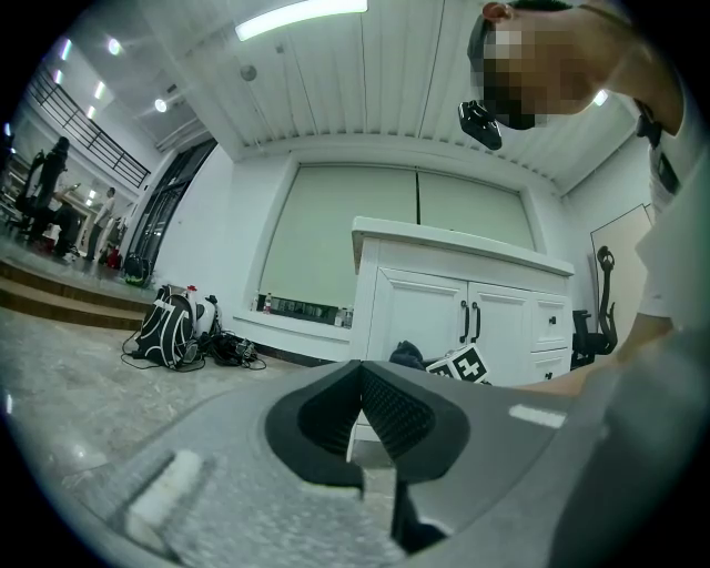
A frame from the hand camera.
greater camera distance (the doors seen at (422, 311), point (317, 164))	Point (317, 164).
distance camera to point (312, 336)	1.4 m.
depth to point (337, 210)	1.9 m.
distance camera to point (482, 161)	1.7 m.
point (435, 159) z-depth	1.8 m.
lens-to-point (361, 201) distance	1.9 m.
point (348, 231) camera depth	1.8 m.
